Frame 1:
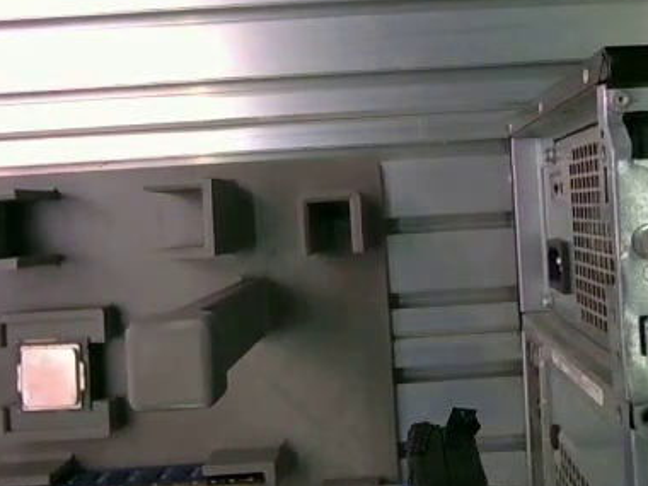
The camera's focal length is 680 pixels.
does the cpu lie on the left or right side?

Left.

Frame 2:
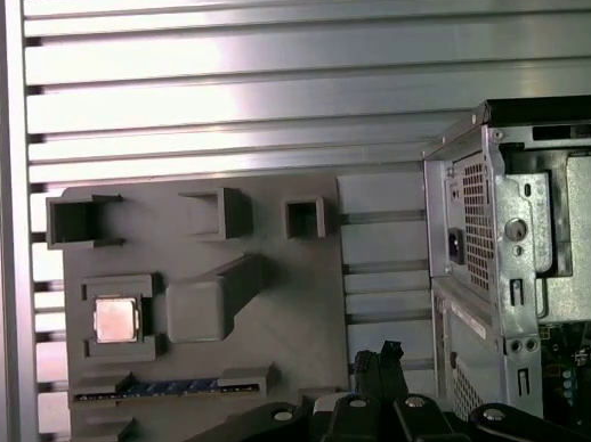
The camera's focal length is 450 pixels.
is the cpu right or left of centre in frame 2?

Left.

